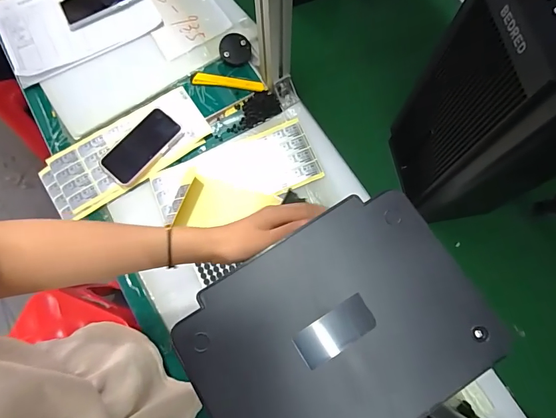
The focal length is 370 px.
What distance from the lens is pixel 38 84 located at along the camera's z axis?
2.319 ft

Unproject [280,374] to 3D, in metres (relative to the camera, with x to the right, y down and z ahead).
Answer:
(0.002, 0.109, 0.247)

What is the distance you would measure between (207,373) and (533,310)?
1.899 ft

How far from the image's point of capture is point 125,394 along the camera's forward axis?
1.321 feet

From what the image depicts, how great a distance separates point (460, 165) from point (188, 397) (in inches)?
18.03

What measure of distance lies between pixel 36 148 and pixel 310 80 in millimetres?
971

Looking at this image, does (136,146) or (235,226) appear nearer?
(235,226)

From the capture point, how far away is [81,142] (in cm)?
67.7

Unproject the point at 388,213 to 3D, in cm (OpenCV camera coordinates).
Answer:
(7.8, 0.4, 26.7)

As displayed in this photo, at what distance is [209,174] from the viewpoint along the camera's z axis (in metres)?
0.65

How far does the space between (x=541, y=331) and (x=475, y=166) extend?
1.067 feet

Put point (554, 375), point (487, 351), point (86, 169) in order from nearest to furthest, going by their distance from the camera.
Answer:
point (487, 351) < point (554, 375) < point (86, 169)

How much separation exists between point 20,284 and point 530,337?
2.267ft

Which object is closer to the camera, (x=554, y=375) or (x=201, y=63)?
(x=554, y=375)

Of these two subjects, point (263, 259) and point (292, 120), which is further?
point (292, 120)

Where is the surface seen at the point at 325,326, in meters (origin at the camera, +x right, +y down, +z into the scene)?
(0.032, 0.080, 0.255)

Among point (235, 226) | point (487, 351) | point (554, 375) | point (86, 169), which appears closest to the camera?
point (487, 351)

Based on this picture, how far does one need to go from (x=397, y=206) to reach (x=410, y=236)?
0.02 metres

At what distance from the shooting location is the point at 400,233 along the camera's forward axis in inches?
10.46

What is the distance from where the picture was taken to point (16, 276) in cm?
35.0

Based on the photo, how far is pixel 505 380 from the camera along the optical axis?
1.848 ft

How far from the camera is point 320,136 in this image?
69.0 centimetres

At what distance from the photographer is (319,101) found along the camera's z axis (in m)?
0.81
